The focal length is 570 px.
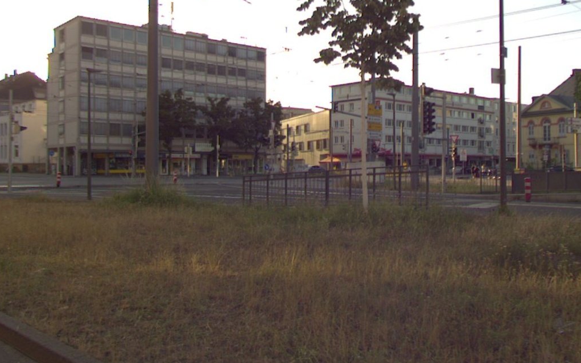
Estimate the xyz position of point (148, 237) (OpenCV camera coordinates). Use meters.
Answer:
(-2.69, 1.03, 11.13)

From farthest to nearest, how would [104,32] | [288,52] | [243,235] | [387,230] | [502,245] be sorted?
1. [104,32]
2. [288,52]
3. [243,235]
4. [387,230]
5. [502,245]

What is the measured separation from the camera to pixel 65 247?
10118 millimetres

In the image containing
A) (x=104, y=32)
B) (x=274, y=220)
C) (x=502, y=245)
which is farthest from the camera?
(x=104, y=32)

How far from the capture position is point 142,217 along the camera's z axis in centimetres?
1490

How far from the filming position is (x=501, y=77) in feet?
35.0

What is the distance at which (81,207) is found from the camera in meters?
18.1

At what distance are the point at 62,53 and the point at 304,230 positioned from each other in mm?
74682

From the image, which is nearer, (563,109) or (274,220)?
(274,220)

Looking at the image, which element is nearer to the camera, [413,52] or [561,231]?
[561,231]

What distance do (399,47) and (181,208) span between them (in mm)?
8230

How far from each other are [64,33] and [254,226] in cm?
7342

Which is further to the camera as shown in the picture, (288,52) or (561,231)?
(288,52)

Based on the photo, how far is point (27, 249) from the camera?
32.1 ft

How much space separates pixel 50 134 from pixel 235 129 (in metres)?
25.2

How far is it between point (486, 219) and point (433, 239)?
6.48 feet

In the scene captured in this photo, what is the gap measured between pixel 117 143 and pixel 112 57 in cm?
1090

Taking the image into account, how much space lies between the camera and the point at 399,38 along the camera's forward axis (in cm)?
1100

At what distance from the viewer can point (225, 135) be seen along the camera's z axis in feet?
262

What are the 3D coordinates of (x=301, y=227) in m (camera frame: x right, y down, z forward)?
(0.22, 0.82, 10.43)

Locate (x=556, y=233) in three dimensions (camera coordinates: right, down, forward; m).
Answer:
(4.04, 0.77, 8.40)

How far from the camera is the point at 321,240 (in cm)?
931

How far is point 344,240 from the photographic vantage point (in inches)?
363
